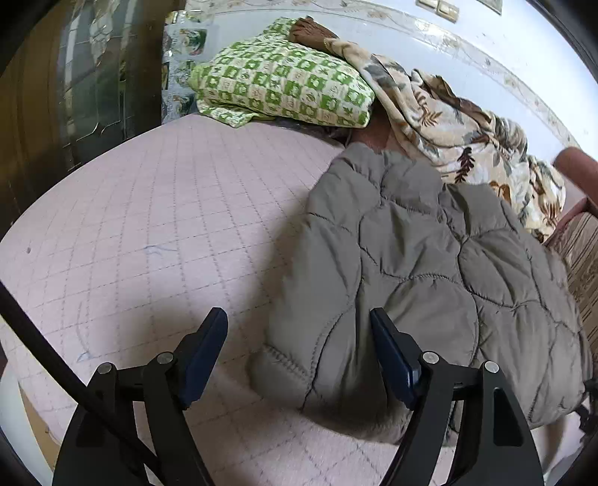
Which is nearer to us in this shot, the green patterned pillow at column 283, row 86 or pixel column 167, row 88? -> the green patterned pillow at column 283, row 86
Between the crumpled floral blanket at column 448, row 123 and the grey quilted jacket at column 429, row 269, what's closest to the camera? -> the grey quilted jacket
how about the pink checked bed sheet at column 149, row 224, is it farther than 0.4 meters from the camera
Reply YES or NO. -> NO
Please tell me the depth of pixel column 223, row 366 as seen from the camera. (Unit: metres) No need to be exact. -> ~0.14 meters
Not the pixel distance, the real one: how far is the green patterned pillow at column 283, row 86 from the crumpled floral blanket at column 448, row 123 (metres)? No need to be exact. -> ~0.47 meters
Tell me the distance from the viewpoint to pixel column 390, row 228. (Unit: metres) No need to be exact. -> ~0.17 meters
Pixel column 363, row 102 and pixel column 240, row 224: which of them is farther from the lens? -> pixel column 363, row 102
